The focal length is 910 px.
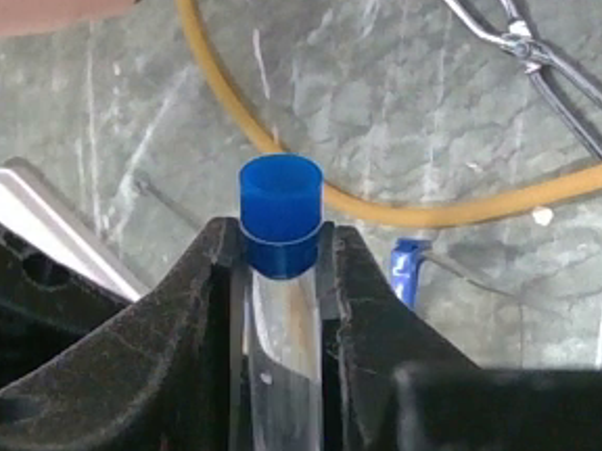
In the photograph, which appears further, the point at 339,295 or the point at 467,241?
the point at 467,241

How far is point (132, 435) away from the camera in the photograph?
0.210ft

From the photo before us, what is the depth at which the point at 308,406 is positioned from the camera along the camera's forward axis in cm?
15.4

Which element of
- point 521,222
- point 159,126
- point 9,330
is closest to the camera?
point 9,330

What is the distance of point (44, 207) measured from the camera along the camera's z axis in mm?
505

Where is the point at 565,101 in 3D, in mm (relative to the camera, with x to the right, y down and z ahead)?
(87, -41, 295)

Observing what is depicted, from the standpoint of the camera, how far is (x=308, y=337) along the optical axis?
5.83 inches

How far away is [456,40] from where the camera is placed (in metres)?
0.318

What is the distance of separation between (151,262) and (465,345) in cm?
18.4

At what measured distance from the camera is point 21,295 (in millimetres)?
175

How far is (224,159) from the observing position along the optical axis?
1.353 ft

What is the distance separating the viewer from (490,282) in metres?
0.329

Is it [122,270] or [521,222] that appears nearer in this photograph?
[521,222]

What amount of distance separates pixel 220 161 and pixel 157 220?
2.27 inches

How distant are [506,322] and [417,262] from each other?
3.9 cm

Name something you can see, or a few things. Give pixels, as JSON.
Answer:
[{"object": "blue-capped clear tube", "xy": [283, 303]}]

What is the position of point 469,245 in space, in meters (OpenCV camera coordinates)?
(0.061, 0.007, 0.332)
